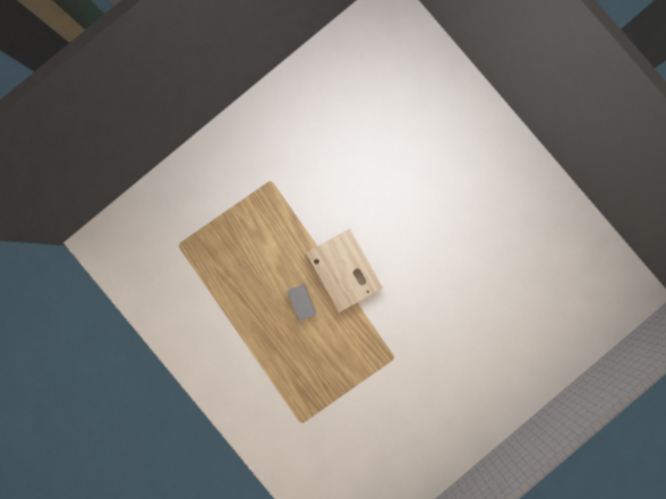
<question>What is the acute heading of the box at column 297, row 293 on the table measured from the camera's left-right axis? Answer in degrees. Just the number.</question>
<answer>67</answer>
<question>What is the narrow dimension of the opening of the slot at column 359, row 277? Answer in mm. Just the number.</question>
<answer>22</answer>
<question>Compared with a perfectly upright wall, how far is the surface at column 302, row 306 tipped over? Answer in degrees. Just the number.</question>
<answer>90</answer>
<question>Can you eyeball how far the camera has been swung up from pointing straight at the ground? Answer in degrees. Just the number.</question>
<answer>3</answer>
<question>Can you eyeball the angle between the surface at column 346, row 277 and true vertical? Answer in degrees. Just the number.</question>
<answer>82</answer>
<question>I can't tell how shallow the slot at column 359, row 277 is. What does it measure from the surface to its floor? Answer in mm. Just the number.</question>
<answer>38</answer>
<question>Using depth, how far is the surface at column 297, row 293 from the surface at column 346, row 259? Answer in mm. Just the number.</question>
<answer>159</answer>
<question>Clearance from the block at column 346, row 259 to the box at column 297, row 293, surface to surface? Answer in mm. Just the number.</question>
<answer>48</answer>
